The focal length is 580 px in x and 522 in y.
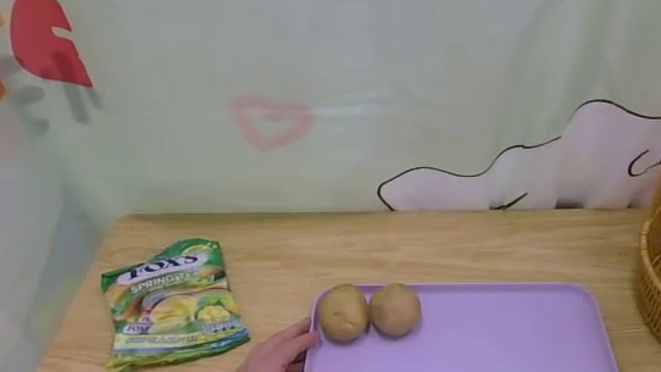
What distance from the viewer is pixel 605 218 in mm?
690

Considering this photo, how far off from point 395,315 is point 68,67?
417 millimetres

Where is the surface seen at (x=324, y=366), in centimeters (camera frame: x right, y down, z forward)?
(-0.5, 19.5, 57.5)

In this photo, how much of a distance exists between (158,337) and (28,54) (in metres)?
0.32

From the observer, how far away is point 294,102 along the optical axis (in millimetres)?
583

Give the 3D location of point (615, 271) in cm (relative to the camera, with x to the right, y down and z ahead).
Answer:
(32.1, 10.6, 61.8)

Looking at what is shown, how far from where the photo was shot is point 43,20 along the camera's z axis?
1.871 ft

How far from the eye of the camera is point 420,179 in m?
0.69

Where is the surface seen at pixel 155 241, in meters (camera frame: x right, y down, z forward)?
(-0.215, 0.077, 0.768)

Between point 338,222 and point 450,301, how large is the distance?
20.2 cm

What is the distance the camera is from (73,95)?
62.5 centimetres

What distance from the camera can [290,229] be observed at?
755 millimetres

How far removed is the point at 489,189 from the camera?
706mm

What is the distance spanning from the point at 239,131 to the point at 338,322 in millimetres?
238

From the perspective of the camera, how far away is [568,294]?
59.7 cm

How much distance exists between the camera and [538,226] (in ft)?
2.27
